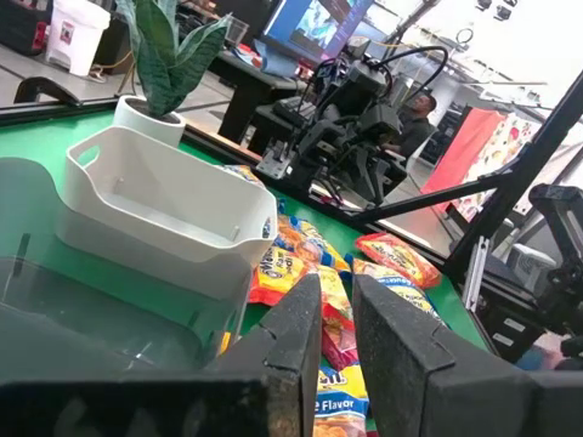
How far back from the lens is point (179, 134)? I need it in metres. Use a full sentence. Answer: The range from the camera to point (179, 134) is 0.581 m.
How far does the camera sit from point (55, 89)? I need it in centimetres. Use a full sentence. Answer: Point (55, 89) lies at roughly 59.8 cm from the camera.
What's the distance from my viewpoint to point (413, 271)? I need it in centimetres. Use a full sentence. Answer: Along the camera's viewing axis, point (413, 271) is 66.4 cm out.
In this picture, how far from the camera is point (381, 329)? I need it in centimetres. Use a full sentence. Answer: The depth of point (381, 329) is 7.8 cm.
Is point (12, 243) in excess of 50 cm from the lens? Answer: no
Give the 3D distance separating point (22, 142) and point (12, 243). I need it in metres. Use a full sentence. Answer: Point (12, 243) lies at a distance from point (22, 142) of about 0.227 m.
